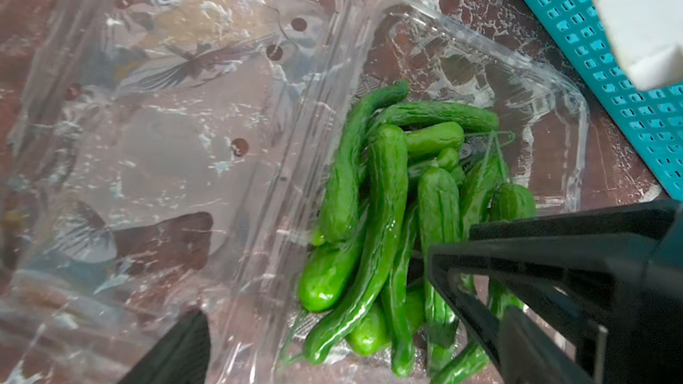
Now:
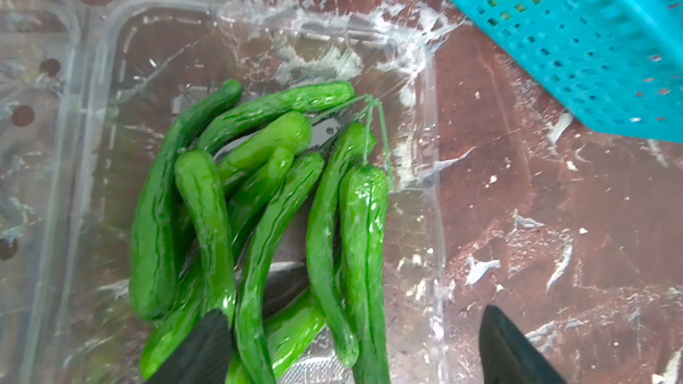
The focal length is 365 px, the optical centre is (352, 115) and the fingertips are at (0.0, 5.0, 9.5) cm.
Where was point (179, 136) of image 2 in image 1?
[367, 110]
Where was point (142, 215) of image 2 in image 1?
[342, 156]
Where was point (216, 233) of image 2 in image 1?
[400, 195]
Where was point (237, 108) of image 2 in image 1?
[409, 105]
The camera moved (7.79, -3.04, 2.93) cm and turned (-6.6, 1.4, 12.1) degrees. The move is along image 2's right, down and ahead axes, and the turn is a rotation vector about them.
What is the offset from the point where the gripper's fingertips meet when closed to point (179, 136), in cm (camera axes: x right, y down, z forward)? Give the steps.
Same point in image 1: (367, 110)
Lens distortion: small
With the camera's turn undone = (367, 110) rotated by (6.6, -1.4, -12.1) degrees = (352, 66)
Shift in x = 352 − 179 = 173 px
Pixels from centre = 352 − 352 = 0 px
Depth = (focal length × move right − pixels from centre × move ahead) / shift = (365 × 7.79 − 0 × 2.93) / 173 = (2843.35 − 0) / 173 = 2843.35 / 173 = 16.4 cm
Right of the camera = (x − centre x) × depth / focal length = (179 − 352) × 16.4 / 365 = -7.8 cm
Down from the camera = (y − centre y) × depth / focal length = (136 − 115) × 16.4 / 365 = 0.9 cm
From the fingertips = (right, down, depth) − fingertips = (-7.8, 0.9, 16.4) − (0.0, 5.0, 9.5) = (-7.8, -4.1, 6.9) cm
Between the fingers? no
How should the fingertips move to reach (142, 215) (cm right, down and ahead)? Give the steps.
Same point in image 1: (342, 156)
Lens distortion: small
With the camera's turn undone = (342, 156) rotated by (6.6, -1.4, -12.1) degrees = (338, 116)
Shift in x = 338 − 142 = 196 px
Pixels from centre = 338 − 352 = -14 px
Depth = (focal length × move right − pixels from centre × move ahead) / shift = (365 × 7.79 − (-14) × 2.93) / 196 = (2843.35 − (-41.02)) / 196 = 2884.37 / 196 = 14.7 cm
Right of the camera ≈ -8.5 cm
Down from the camera ≈ 3.8 cm
From the fingertips = (right, down, depth) − fingertips = (-8.5, 3.8, 14.7) − (0.0, 5.0, 9.5) = (-8.5, -1.2, 5.2) cm
Between the fingers? no
